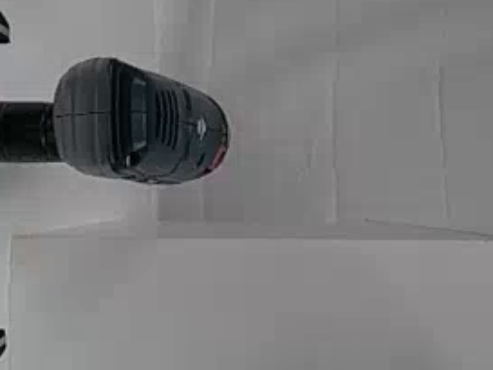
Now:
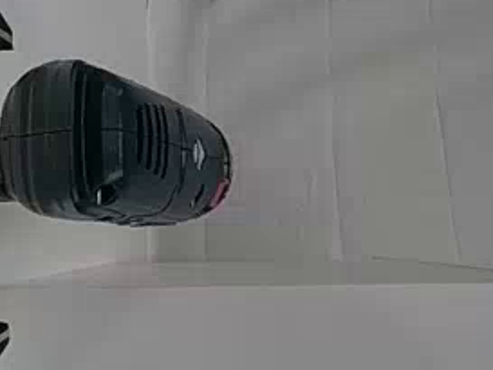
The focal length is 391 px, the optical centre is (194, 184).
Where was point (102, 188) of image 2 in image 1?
[130, 154]
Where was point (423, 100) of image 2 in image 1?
[423, 70]
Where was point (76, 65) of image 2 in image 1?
[112, 62]
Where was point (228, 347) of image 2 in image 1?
[222, 288]
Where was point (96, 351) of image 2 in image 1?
[111, 290]
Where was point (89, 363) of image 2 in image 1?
[105, 300]
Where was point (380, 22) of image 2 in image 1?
out of view
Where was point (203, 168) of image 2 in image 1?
[204, 139]
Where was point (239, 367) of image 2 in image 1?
[231, 304]
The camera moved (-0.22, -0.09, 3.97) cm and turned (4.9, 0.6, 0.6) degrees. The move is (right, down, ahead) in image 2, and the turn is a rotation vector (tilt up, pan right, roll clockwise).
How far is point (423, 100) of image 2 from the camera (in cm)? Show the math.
In image 1: (423, 70)
Lens distortion: small
Corrected for the turn = (423, 70) rotated by (-4.9, -0.6, -0.6) degrees = (412, 104)
Disparity in x = 412 - 423 = -11 px
Pixels from centre = 412 - 194 = 218 px
Depth = (focal length * move right - pixels from centre * move ahead) / disparity = (391 * (-0.22) - 218 * 3.97) / (-11) = (-86.02 - 865.46) / (-11) = -951.48 / (-11) = 86.5 cm
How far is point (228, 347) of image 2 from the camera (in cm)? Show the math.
In image 1: (222, 288)
Lens distortion: small
Corrected for the turn = (222, 288) rotated by (-4.9, -0.6, -0.6) degrees = (220, 324)
Disparity in y = 324 - 347 = -23 px
Pixels from centre = 324 - 184 = 140 px
Depth = (focal length * move down - pixels from centre * move ahead) / disparity = (391 * (-0.09) - 140 * 3.97) / (-23) = (-35.19 - 555.8) / (-23) = -590.99 / (-23) = 25.7 cm
